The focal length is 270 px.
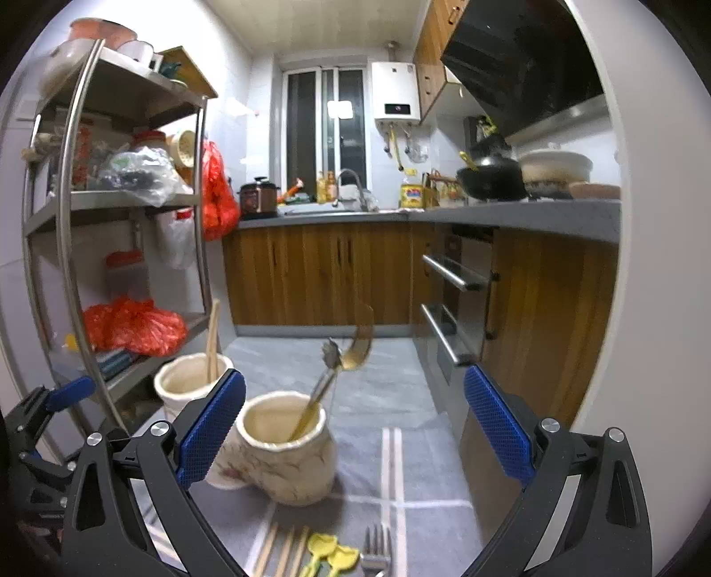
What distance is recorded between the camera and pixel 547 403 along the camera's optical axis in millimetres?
310

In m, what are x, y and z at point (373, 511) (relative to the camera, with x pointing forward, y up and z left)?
(0.201, -0.209, -0.017)

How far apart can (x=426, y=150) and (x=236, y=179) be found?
4.818 ft

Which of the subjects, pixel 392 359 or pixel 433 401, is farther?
pixel 392 359

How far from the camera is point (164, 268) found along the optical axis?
102.5cm

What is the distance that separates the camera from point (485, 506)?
442mm

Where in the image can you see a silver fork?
[377, 548]

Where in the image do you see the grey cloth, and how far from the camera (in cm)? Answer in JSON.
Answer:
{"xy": [413, 453], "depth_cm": 27.4}

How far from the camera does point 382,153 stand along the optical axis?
194.7 cm

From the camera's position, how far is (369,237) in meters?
1.577

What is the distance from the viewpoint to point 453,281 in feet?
2.238

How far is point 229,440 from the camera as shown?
196 mm

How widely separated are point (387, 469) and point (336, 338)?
151.0 cm

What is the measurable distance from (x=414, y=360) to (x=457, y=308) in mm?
759

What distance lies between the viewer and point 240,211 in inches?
64.56

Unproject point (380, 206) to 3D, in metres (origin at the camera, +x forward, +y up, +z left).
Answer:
(2.039, 0.675, -0.185)

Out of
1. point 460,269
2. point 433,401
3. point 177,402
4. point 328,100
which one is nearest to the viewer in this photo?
point 177,402

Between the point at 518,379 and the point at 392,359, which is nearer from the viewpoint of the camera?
the point at 518,379

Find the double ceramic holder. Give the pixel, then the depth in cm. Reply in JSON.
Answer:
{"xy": [285, 453], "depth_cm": 18.1}

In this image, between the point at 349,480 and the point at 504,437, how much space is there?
0.235m
